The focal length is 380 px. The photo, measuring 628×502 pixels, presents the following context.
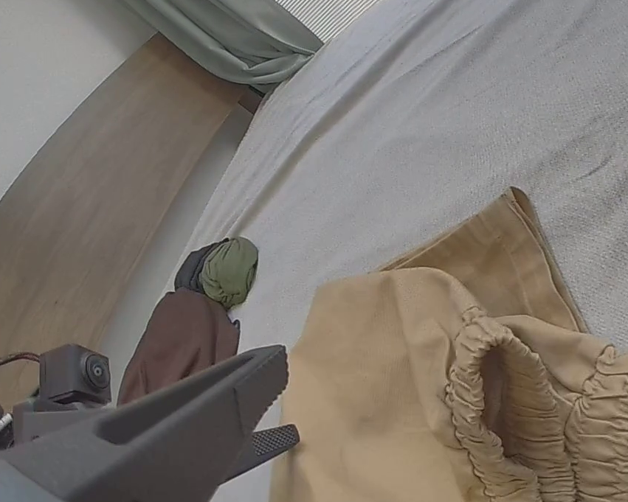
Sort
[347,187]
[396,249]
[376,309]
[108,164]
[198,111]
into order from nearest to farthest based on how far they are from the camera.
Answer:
[376,309] < [396,249] < [347,187] < [108,164] < [198,111]

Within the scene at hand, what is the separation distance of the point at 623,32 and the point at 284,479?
0.408 meters

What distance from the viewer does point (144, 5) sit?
1.182m

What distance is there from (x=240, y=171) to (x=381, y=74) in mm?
585

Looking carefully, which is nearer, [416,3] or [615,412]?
[615,412]

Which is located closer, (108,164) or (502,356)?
(502,356)

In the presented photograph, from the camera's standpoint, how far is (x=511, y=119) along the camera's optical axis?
0.872ft

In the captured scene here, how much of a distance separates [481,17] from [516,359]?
450 mm

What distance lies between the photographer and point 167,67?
1274mm

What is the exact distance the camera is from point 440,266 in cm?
24.8

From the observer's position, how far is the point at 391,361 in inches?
8.55

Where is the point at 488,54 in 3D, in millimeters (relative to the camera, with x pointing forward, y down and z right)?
(339, -207, 175)

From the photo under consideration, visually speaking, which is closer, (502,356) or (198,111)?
(502,356)

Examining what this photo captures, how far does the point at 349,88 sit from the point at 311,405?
509 mm

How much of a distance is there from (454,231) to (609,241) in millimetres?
101

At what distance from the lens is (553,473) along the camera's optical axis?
128mm

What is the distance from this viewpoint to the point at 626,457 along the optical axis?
10.1 cm

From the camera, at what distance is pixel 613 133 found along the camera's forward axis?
17.5 centimetres

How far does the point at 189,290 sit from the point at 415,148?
45.4cm

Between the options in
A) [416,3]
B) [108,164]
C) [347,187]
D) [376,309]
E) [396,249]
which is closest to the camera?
[376,309]

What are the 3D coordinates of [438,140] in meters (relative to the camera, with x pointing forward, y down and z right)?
(0.341, -0.104, 0.115)

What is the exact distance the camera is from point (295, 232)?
0.525 m

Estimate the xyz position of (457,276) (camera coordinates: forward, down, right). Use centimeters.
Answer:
(23.4, 1.9, 8.9)
